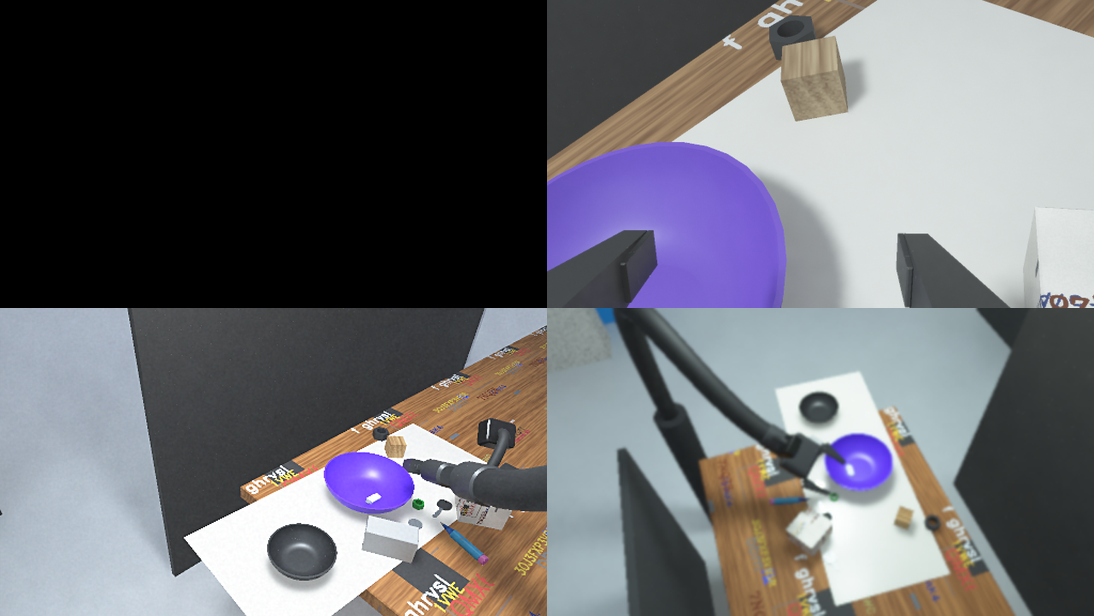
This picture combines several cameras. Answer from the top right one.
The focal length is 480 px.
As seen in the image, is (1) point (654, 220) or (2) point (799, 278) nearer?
(2) point (799, 278)

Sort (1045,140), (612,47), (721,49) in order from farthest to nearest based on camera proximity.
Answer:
(612,47) > (721,49) > (1045,140)

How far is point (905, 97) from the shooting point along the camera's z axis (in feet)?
0.97

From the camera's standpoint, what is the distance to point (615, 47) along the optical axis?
677 millimetres

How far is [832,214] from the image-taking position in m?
0.25

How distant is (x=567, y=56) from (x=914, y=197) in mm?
572

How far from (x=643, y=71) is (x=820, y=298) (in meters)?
0.60

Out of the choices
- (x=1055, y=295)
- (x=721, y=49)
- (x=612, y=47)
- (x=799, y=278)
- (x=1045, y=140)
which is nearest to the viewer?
(x=1055, y=295)

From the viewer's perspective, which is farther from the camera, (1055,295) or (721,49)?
(721,49)

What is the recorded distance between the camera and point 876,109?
29.4cm

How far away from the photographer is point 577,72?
25.84 inches

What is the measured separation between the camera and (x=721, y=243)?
24.0cm

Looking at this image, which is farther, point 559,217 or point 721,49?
point 721,49

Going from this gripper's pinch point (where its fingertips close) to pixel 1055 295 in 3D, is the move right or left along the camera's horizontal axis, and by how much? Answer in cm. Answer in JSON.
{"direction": "right", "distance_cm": 8.7}

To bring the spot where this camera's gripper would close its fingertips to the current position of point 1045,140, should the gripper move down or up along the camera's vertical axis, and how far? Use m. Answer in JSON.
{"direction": "up", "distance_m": 0.035}

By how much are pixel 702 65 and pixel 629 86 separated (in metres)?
0.40

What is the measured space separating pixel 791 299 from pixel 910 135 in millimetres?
114

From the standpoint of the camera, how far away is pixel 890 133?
0.28 metres

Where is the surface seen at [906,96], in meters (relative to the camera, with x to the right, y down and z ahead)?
(0.053, -0.036, 0.296)

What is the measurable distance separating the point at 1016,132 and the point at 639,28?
59.0 centimetres

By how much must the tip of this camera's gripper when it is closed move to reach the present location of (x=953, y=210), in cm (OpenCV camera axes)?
(7.9, 0.0, 9.5)

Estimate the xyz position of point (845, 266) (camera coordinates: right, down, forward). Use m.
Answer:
(0.012, 0.054, 0.228)

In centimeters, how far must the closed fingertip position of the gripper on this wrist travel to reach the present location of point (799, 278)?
9.5

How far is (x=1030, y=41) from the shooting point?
30.4 centimetres

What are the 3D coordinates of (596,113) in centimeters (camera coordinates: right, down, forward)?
(-32.9, -6.0, 70.1)

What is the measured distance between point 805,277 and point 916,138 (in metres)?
0.10

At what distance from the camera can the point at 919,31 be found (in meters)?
0.34
